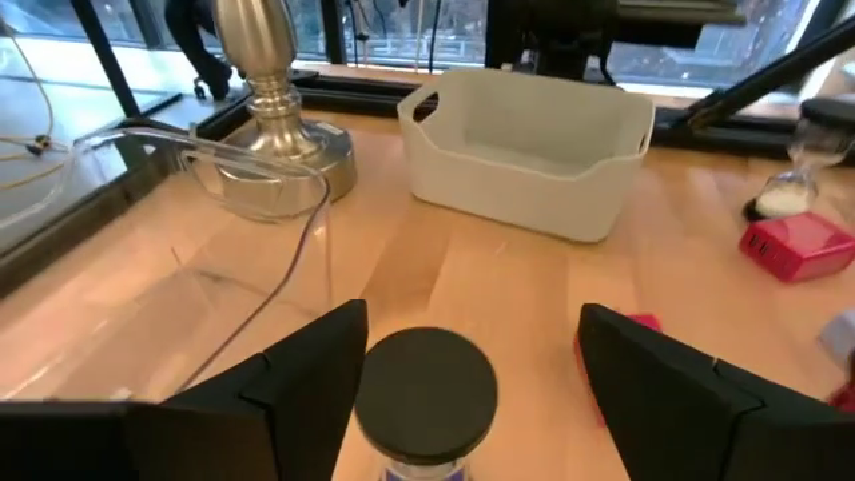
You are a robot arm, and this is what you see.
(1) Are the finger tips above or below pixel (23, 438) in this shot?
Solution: above
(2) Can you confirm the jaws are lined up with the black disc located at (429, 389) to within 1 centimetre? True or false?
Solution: false
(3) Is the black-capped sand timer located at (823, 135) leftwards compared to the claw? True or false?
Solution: false
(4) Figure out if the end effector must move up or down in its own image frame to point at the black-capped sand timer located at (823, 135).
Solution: up
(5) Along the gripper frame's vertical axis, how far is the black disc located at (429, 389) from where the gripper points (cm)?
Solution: 3.4 down
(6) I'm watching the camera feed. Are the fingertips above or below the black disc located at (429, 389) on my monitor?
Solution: above
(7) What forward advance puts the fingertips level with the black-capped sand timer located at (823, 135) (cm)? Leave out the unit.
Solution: 22.9
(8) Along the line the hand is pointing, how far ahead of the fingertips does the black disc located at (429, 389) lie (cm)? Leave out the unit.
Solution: 1.6
